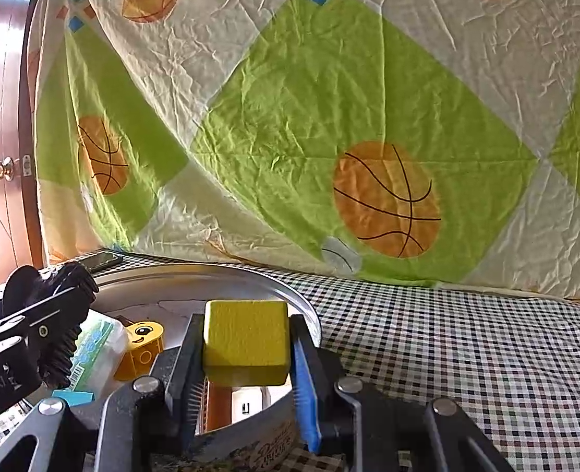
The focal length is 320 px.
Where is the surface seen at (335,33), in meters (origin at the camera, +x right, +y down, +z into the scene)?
(0.073, -0.280, 0.382)

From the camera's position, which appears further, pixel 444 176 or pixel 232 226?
pixel 232 226

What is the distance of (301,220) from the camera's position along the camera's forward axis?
481 mm

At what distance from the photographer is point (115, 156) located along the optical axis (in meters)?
0.530

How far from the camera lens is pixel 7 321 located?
89 millimetres

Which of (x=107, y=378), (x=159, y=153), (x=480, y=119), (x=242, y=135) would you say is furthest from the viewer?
(x=159, y=153)

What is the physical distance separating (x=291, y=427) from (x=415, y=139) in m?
0.368

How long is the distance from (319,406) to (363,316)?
1.088 feet

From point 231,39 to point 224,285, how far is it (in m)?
0.362

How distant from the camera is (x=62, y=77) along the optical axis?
52.0 cm

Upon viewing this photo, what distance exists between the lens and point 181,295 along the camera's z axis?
0.366 metres

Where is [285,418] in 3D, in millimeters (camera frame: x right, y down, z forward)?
(0, 103, 161)

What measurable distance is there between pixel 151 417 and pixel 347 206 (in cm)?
40.5

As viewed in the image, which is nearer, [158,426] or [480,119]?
[158,426]

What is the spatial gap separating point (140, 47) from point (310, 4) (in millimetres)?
307

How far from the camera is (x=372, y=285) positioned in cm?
48.2

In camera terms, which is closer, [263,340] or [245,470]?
[263,340]

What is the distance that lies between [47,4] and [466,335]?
1.058m

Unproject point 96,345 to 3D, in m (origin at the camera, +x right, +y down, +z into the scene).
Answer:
(-0.146, 0.085, 0.203)

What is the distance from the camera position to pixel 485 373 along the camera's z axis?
25.8 centimetres

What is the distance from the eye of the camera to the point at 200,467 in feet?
0.428

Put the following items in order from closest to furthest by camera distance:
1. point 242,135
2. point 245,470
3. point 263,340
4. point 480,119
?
point 263,340, point 245,470, point 480,119, point 242,135

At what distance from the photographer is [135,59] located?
1.519ft
